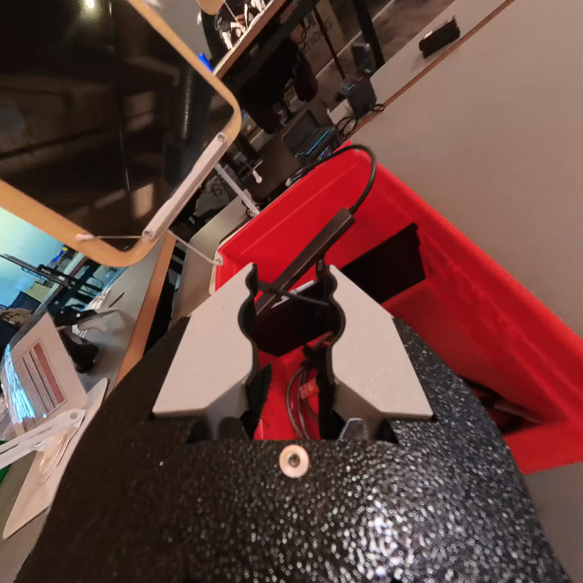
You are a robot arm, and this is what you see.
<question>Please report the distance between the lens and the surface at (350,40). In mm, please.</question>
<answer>3007 millimetres.</answer>
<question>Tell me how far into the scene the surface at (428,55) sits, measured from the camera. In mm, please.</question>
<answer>About 448 millimetres from the camera.</answer>
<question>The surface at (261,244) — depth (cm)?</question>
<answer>I'd say 33.8 centimetres.</answer>
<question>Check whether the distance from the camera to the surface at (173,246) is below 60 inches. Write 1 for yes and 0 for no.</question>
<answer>1</answer>
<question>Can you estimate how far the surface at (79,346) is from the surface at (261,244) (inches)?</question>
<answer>Looks like 19.6 inches.</answer>
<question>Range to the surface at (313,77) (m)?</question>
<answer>Depth: 1.642 metres.</answer>
